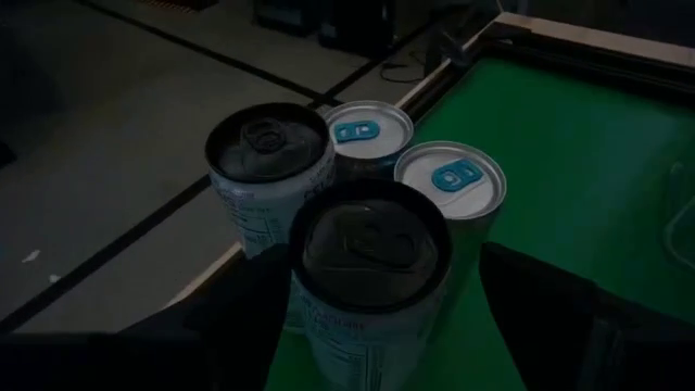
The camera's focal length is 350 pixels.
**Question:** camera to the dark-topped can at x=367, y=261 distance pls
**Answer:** Around 0.12 m.

